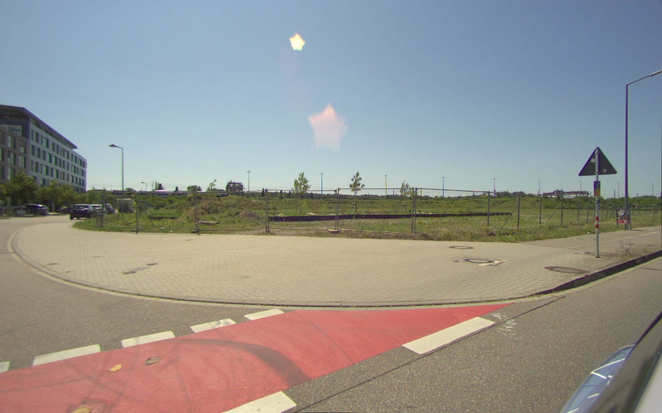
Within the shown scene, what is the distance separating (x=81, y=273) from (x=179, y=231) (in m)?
8.95

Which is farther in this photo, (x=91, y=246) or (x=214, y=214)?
(x=214, y=214)

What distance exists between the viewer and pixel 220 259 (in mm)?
8684

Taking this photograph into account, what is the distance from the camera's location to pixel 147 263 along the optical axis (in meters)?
8.48

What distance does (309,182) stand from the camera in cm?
4823

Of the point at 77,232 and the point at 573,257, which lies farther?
the point at 77,232

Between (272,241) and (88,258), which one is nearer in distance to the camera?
(88,258)

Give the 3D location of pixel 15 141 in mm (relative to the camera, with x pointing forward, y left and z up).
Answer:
(71250, 64816, 12151)

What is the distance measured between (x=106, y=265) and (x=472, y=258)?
8.97m

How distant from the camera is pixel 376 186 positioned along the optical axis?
1473 cm

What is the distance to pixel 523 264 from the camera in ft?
24.5

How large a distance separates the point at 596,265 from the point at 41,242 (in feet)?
60.6

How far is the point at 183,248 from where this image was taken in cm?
1117

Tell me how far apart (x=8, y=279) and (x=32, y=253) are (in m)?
5.20

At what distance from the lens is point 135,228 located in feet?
56.2

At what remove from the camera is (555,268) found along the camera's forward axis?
23.3 ft

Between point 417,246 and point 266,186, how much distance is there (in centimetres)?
823

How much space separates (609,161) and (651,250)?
3.35m

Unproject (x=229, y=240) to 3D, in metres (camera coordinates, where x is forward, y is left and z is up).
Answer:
(13.27, 3.76, -1.40)

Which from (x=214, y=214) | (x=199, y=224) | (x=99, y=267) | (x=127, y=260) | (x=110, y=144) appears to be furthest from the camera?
(x=110, y=144)

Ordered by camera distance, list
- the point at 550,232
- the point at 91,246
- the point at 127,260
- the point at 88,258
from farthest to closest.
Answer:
the point at 550,232 → the point at 91,246 → the point at 88,258 → the point at 127,260

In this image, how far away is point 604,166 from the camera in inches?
358

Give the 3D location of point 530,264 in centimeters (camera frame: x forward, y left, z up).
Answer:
(754, -450, -131)
